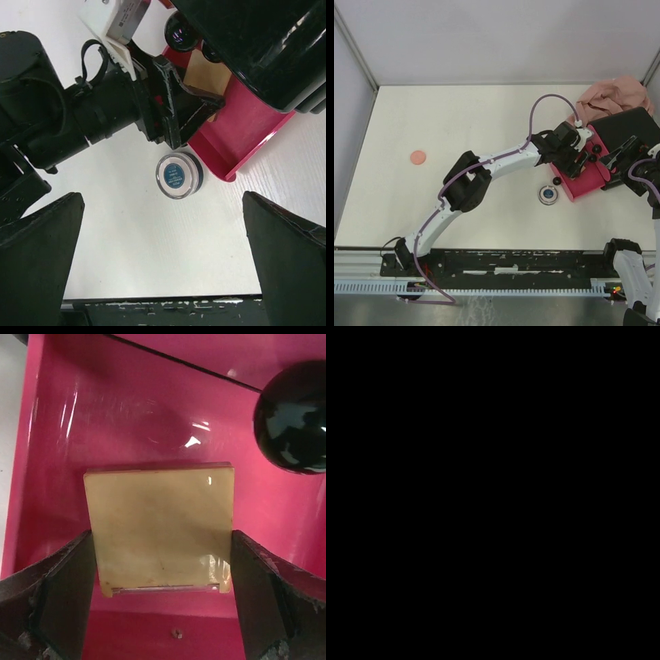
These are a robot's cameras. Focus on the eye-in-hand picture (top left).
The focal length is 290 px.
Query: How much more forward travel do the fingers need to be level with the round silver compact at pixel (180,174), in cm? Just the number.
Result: 15.6
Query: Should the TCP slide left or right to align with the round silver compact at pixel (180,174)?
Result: right
